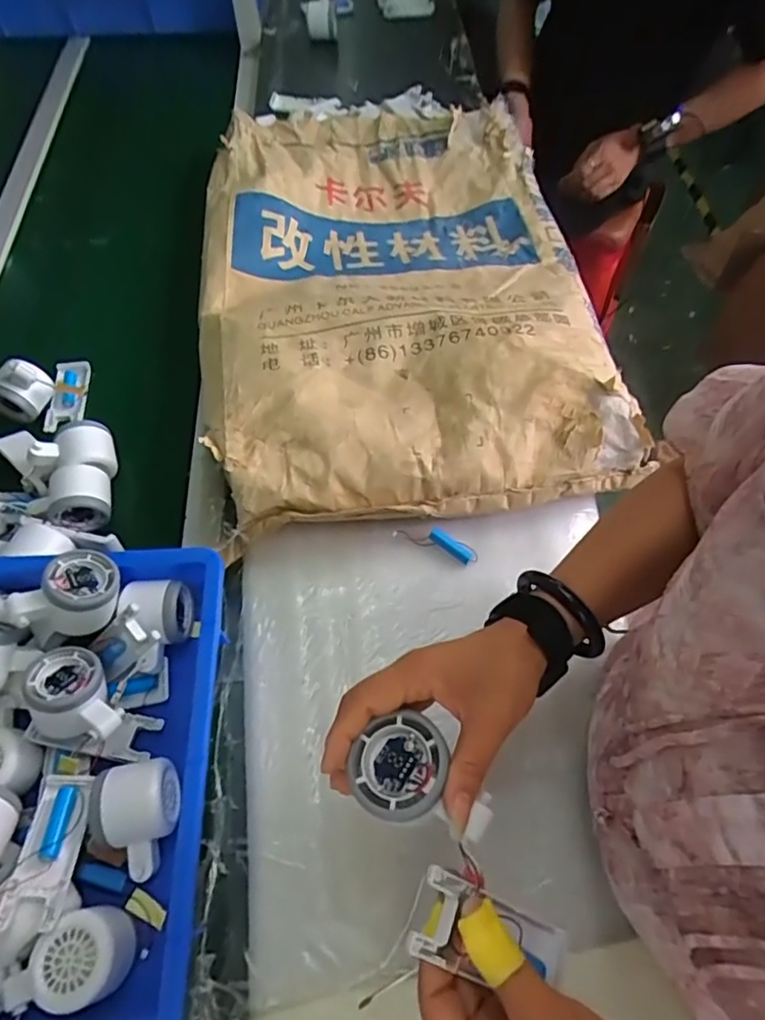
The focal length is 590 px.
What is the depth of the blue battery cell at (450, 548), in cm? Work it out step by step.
Edge pixels: (430, 531), (474, 562)
True size ≈ 5.6 cm
Size in pixels = √((474 - 430)² + (562 - 531)²) = 54 px
Distance = focal length × true size / size in pixels = 590 × 5.6 / 54 = 61.2 cm
